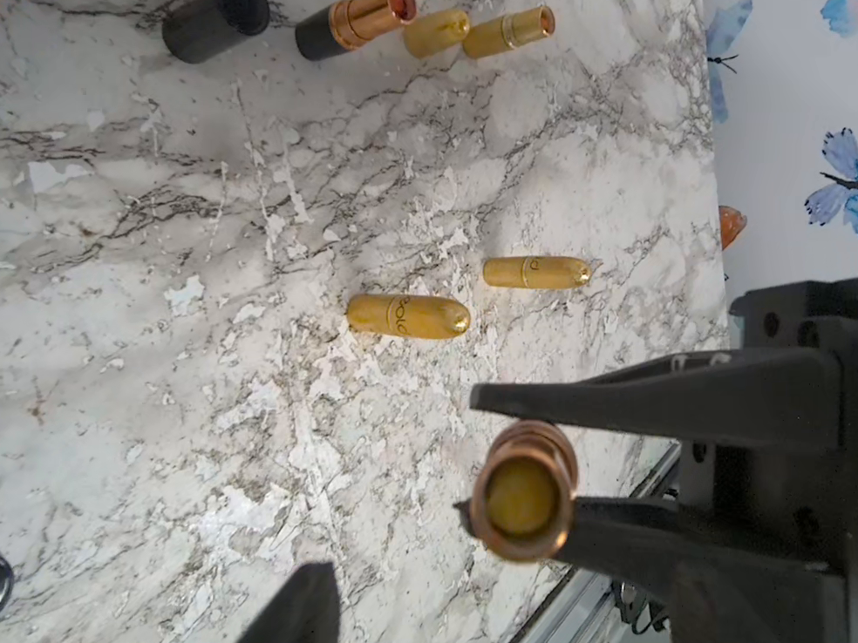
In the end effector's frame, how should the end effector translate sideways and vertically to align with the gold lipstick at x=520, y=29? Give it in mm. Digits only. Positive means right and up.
11, 44
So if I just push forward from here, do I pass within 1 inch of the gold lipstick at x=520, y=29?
no
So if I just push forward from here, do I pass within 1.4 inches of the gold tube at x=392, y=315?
no
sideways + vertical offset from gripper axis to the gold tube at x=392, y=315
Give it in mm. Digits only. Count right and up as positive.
-51, -59
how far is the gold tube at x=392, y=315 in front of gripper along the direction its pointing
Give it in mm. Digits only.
169
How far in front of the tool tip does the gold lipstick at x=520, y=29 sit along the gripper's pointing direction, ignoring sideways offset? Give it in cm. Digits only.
29.4
